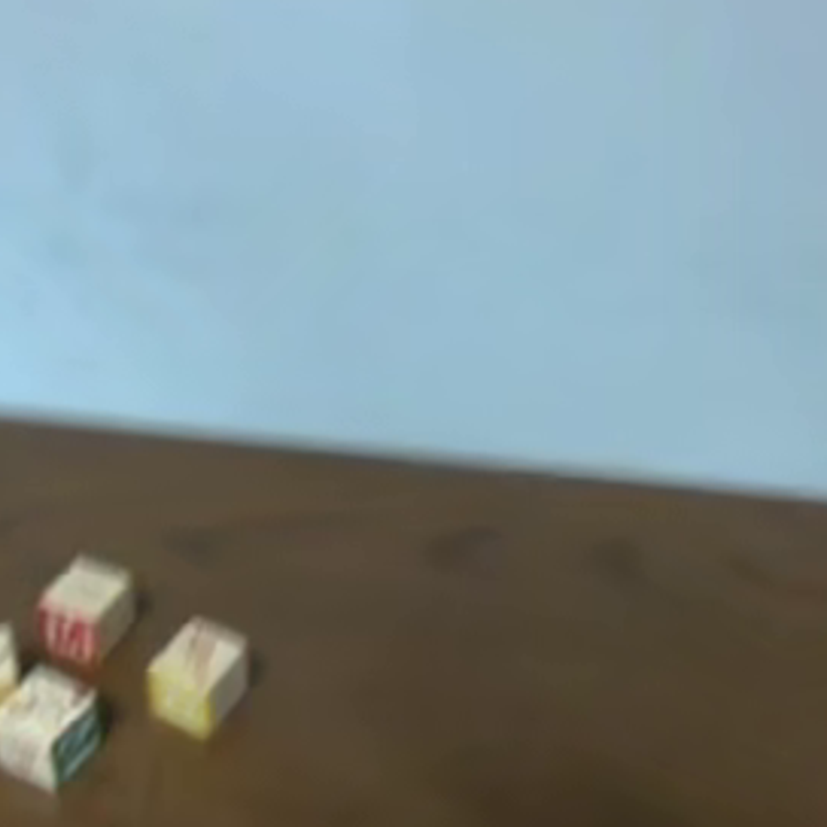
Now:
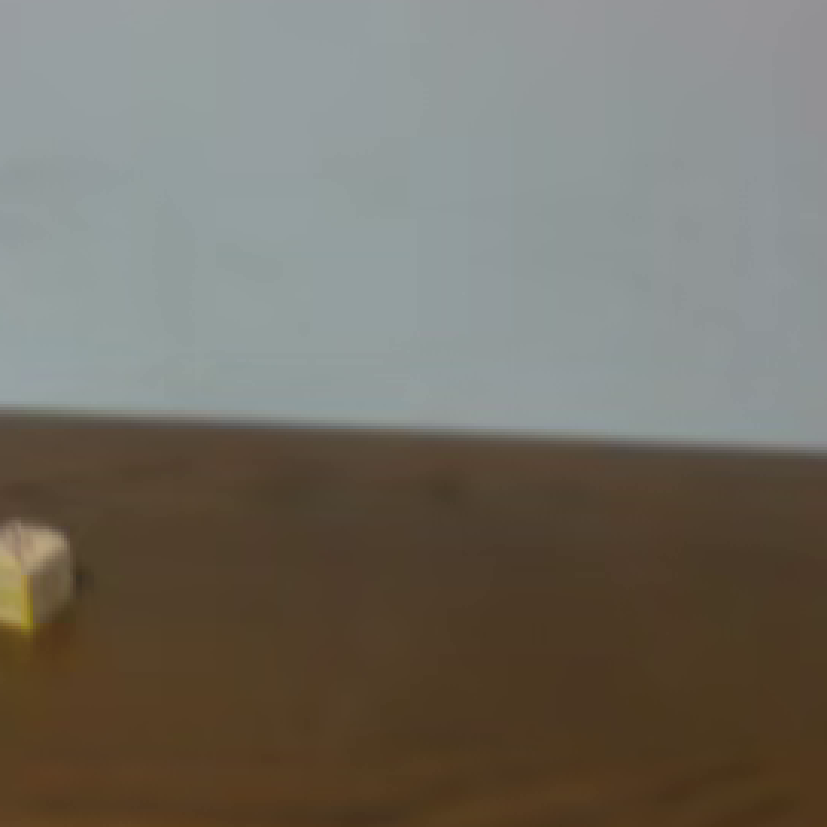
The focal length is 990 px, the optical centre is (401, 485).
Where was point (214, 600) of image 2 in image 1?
[381, 702]
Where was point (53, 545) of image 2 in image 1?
[231, 654]
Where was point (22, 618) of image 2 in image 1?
[199, 724]
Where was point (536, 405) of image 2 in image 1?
[711, 455]
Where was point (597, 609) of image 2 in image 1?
[769, 736]
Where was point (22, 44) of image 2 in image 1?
[200, 79]
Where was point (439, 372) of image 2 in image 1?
[611, 418]
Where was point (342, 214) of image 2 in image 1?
[524, 260]
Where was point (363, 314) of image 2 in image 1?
[537, 360]
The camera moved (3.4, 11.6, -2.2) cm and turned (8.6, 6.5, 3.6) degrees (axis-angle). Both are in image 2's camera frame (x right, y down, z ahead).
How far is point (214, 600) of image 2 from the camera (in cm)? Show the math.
In image 1: (381, 702)
Lens distortion: small
With the camera's turn undone = (381, 702) rotated by (-8.6, -6.5, -3.6) degrees = (284, 871)
Parallax in y = 871 - 600 = 271 px
Pixels from centre = 871 - 485 = 386 px
Depth = (focal length * move down - pixels from centre * move ahead) / parallax = (990 * 11.6 - 386 * (-2.2)) / 271 = (11484 - (-849.2)) / 271 = 12333.2 / 271 = 45.5 cm
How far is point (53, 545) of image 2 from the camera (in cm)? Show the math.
In image 1: (231, 654)
Lens distortion: small
With the camera's turn undone = (231, 654) rotated by (-8.6, -6.5, -3.6) degrees = (120, 834)
Parallax in y = 834 - 545 = 289 px
Pixels from centre = 834 - 485 = 349 px
Depth = (focal length * move down - pixels from centre * move ahead) / parallax = (990 * 11.6 - 349 * (-2.2)) / 289 = (11484 - (-767.8)) / 289 = 12251.8 / 289 = 42.4 cm
